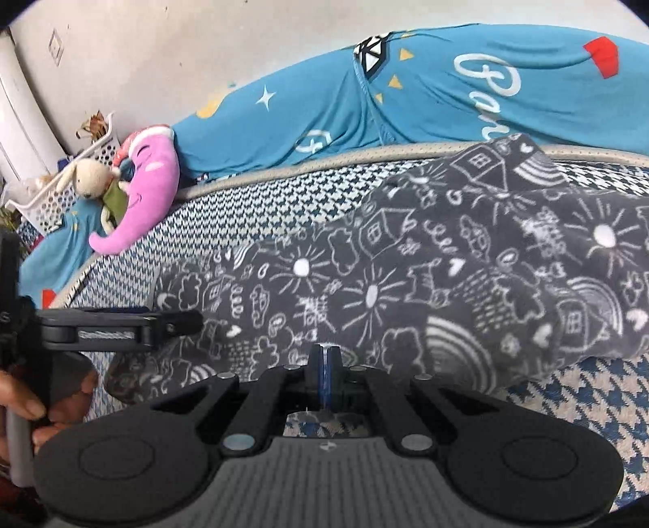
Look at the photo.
3D distance between the spot at pixel <191, 362> and the spot at pixel <284, 124> (cm): 41
shallower of the spot at pixel <428, 52> and the spot at pixel <191, 362>: spot at pixel <191, 362>
distance camera to the spot at pixel <289, 176> (cm): 48
distance the spot at pixel <110, 126> to the spot at pixel <140, 69> (cm): 19
lens-to-spot at pixel <140, 69> distance (cm): 57
